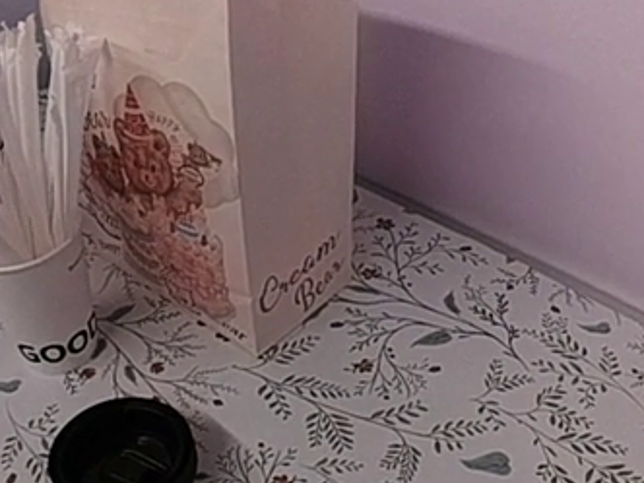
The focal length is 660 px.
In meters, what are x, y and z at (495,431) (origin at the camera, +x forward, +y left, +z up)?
(0.413, -0.114, -0.125)

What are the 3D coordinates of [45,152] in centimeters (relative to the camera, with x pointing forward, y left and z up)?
(38.0, 16.9, 5.5)

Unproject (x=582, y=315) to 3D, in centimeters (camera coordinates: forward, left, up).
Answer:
(50.5, -21.1, -5.9)

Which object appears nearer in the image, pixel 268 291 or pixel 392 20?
pixel 268 291

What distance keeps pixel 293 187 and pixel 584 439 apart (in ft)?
0.842

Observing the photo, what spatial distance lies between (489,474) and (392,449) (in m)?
0.064

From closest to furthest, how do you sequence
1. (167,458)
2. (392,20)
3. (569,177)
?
(167,458) < (569,177) < (392,20)

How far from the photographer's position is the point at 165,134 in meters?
0.404

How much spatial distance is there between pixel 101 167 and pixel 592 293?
409mm

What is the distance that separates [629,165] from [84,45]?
0.408m

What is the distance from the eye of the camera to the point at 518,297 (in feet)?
1.717

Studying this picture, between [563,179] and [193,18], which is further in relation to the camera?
[563,179]

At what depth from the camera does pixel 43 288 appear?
40.8cm

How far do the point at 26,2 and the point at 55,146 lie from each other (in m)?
0.672

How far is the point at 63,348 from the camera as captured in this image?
1.462ft

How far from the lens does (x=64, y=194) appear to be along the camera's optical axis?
39.3 cm

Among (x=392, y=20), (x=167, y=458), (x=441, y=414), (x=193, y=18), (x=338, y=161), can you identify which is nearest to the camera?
(x=193, y=18)

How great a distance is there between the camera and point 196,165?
15.87 inches

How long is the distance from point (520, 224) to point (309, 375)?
250 millimetres

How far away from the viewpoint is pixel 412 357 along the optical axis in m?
0.472

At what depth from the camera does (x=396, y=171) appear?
2.185ft

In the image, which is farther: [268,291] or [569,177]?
[569,177]

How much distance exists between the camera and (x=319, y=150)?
438 mm
